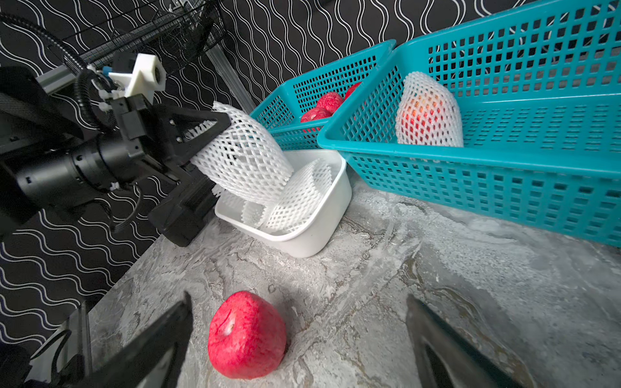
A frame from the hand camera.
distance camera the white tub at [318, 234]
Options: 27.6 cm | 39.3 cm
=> 27.6 cm
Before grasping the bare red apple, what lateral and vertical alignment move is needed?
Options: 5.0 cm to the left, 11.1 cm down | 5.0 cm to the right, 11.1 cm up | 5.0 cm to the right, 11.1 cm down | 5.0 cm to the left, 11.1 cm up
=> 5.0 cm to the left, 11.1 cm down
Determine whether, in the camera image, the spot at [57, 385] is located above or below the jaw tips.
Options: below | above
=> below
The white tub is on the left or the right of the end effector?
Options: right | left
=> right
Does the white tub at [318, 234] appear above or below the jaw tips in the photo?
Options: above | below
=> above
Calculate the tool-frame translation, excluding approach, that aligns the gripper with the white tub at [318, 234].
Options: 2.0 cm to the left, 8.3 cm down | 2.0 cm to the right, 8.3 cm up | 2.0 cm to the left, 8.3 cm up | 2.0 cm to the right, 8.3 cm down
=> 2.0 cm to the right, 8.3 cm down
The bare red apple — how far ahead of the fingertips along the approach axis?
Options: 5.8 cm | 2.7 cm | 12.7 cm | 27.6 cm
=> 5.8 cm
